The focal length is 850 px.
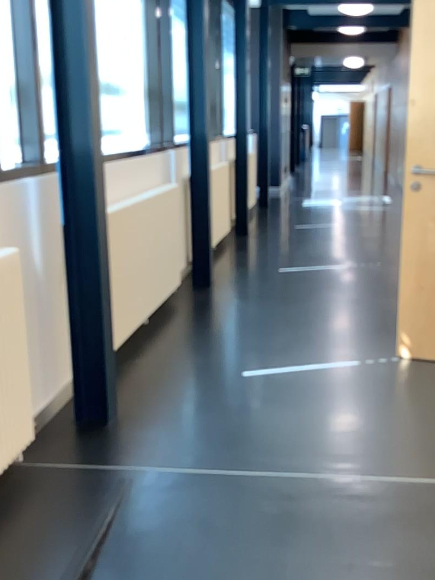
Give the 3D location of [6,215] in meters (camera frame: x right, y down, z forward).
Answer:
(-0.79, -0.28, 3.27)

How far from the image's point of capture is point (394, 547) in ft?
8.86

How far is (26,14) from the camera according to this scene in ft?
12.5

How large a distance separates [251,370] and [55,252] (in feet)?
4.23

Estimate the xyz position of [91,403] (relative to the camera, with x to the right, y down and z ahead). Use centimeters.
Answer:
(-54, 49, 371)

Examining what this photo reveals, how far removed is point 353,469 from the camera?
327 cm

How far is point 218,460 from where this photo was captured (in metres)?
3.37

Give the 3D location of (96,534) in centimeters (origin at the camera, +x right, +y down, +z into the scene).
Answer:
(-40, 81, 279)

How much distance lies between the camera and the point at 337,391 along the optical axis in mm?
4159

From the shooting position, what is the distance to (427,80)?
4.47m

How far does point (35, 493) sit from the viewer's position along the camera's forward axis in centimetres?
305

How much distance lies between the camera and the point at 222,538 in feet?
9.12

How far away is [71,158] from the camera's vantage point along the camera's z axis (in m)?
3.63
